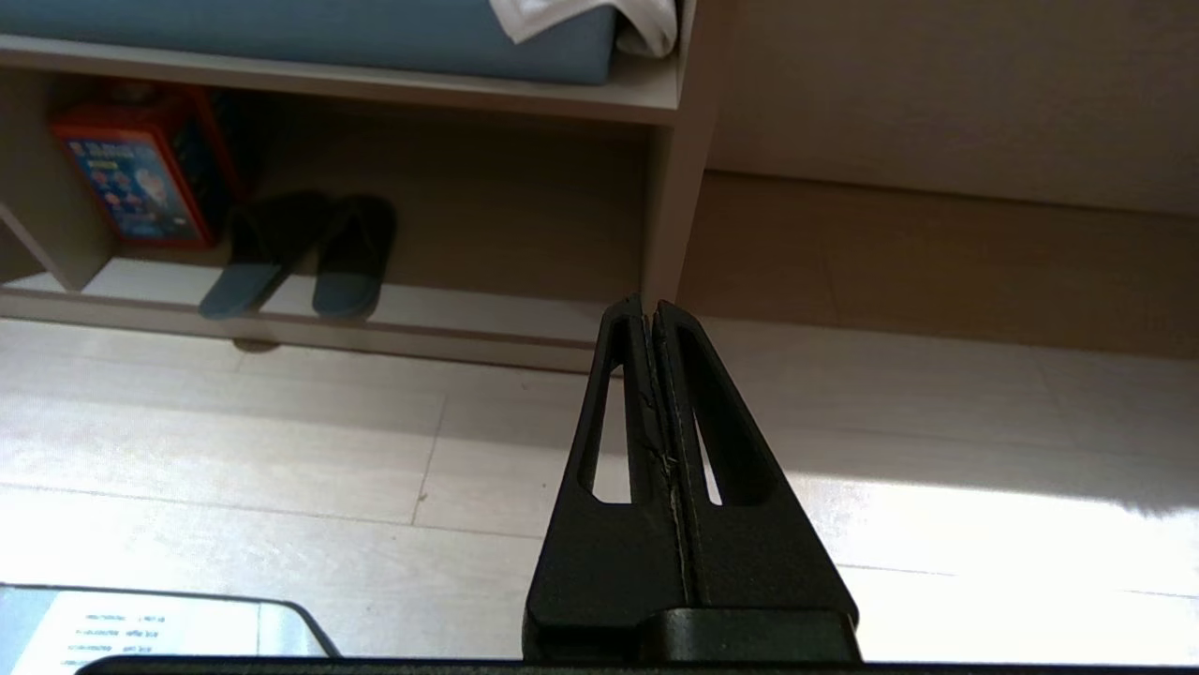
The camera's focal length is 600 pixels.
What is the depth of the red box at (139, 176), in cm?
80.2
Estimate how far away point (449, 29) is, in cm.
54.9
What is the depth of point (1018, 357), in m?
0.949
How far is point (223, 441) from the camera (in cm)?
79.2
